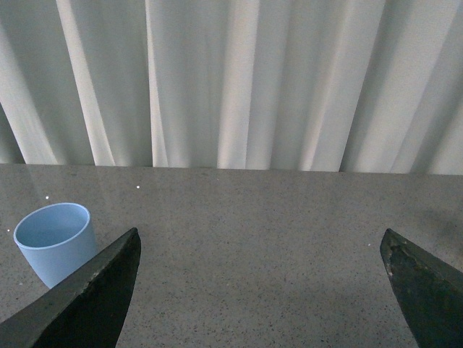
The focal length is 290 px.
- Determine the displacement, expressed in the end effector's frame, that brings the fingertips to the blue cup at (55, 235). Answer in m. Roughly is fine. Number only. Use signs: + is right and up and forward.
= (-0.24, -0.18, 0.21)
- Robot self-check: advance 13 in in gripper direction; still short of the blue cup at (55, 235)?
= No
